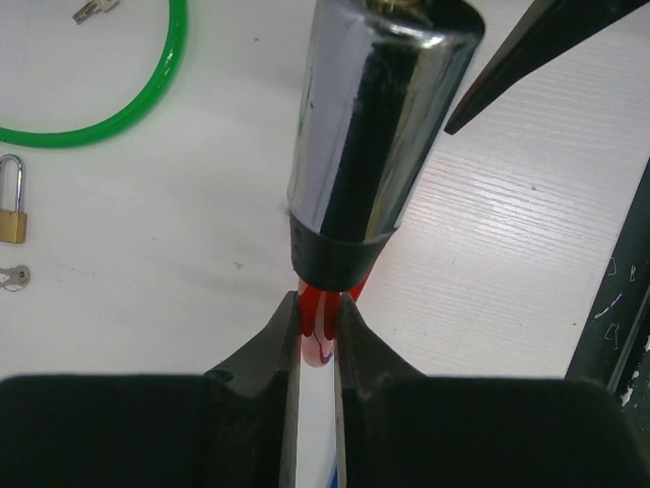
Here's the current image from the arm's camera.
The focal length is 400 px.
(1) I want to know how far the spot at (178, 186) is from the camera. I need it in millimeters.
Solution: About 316 millimeters
(2) How long would a straight line from the spot at (379, 115) to the spot at (79, 240) be in millimeters?
Solution: About 348 millimeters
(3) From this vantage point, how far off is the spot at (502, 109) in millimeters?
Solution: About 280 millimeters
(4) The spot at (187, 454) vs the spot at (379, 115): is the first one farther from the camera?
Solution: No
(5) The spot at (559, 267) vs the spot at (79, 240): is the first one farther from the camera?
Solution: No
(6) Please report the distance between the lens and the spot at (321, 452). I need it in millimeters.
Solution: About 329 millimeters
